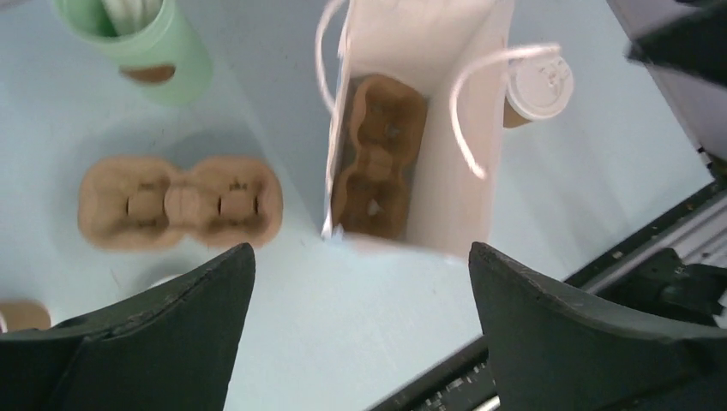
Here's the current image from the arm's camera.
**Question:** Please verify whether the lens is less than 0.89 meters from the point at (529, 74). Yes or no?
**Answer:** Yes.

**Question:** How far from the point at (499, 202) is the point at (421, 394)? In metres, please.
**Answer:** 0.294 meters.

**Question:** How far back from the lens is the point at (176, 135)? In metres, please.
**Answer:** 0.496 meters.

